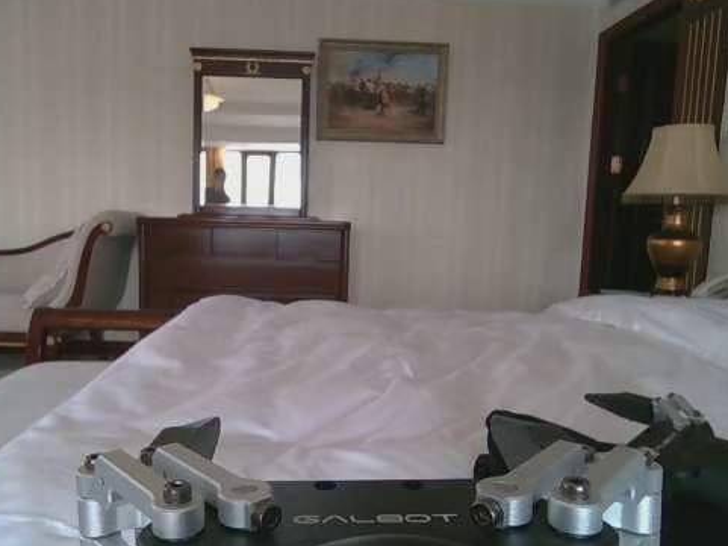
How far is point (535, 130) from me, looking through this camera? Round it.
391 cm

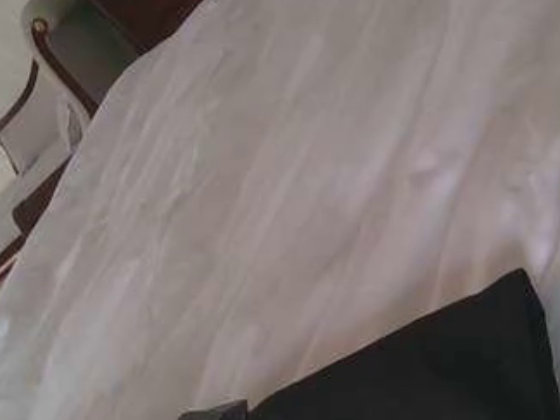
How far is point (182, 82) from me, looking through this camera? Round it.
118 cm

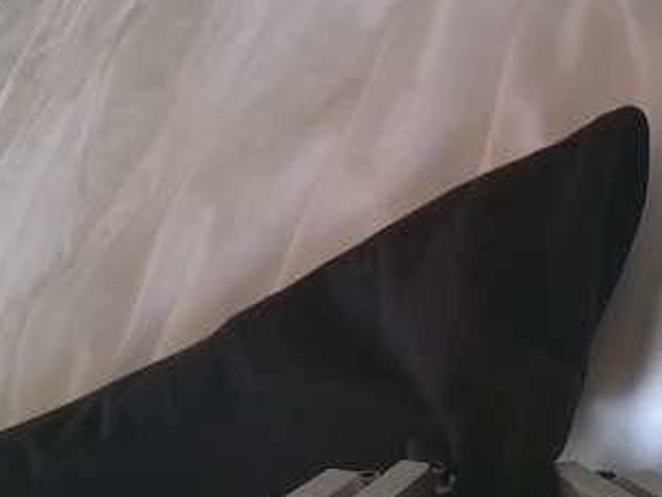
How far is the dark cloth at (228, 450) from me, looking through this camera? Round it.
29 cm

